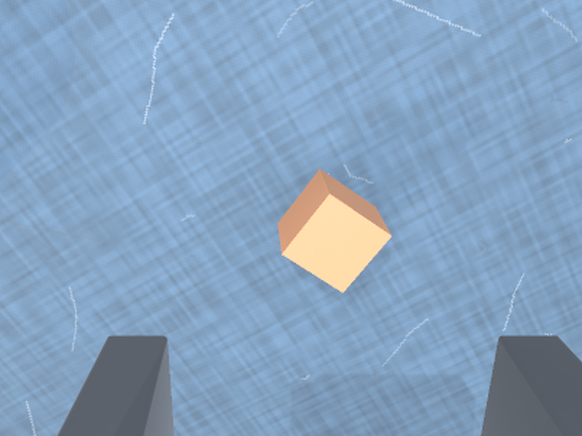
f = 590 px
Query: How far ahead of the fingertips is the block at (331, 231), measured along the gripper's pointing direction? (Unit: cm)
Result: 11.4
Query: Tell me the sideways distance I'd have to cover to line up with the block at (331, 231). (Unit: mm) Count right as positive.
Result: +15
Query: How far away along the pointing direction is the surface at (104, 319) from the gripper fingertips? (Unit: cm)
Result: 13.9
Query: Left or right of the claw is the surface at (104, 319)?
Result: left
